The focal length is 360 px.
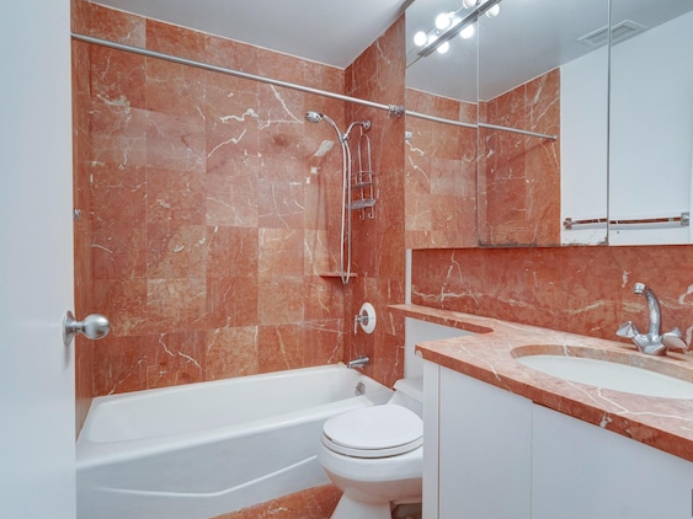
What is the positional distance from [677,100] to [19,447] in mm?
1486

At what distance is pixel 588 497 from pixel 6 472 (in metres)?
0.84

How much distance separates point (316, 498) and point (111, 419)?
1.12 m

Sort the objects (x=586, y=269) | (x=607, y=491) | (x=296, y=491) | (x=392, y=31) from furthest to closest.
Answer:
(x=392, y=31) > (x=296, y=491) > (x=586, y=269) > (x=607, y=491)

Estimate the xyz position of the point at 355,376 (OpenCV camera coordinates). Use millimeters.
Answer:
(62, 790, 2415)

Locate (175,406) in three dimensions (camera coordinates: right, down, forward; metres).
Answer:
(-0.96, 0.83, 2.06)

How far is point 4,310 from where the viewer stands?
40 centimetres

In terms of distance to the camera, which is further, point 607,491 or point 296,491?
point 296,491

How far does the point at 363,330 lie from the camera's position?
234 centimetres

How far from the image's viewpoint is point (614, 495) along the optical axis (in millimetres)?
582

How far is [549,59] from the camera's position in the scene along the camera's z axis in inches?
49.7

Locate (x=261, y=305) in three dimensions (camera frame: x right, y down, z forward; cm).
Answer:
(-55, 30, 236)

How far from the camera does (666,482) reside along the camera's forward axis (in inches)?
20.6

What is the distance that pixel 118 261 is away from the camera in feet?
6.61

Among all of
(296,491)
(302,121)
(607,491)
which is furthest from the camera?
(302,121)

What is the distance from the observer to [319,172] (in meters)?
2.53

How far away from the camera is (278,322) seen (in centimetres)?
241

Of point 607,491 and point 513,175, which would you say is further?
point 513,175

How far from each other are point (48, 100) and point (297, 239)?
189 centimetres

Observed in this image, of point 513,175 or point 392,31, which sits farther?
point 392,31

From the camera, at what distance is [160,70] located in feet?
6.84

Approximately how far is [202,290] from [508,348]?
5.88 feet

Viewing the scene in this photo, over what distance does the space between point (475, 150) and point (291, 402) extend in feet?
6.08
